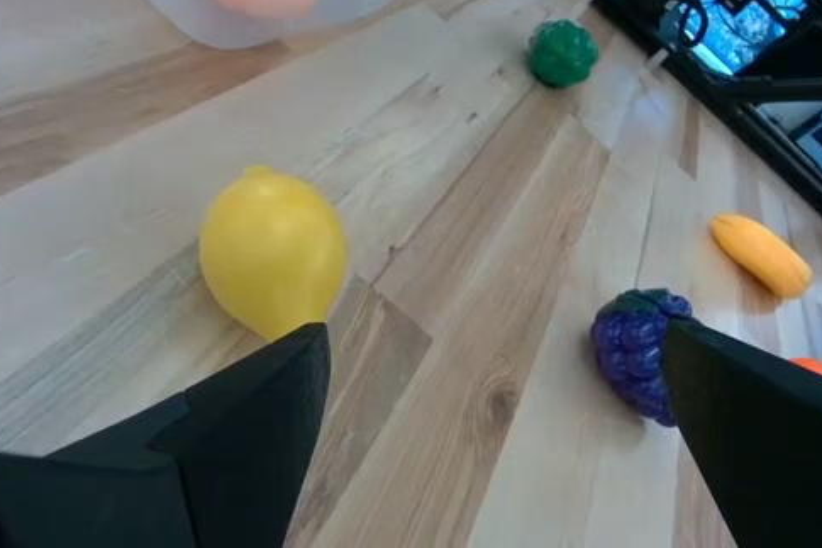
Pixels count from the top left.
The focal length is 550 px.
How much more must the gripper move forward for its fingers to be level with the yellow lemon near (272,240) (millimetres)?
48 millimetres.

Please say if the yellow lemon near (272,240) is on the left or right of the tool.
Left.

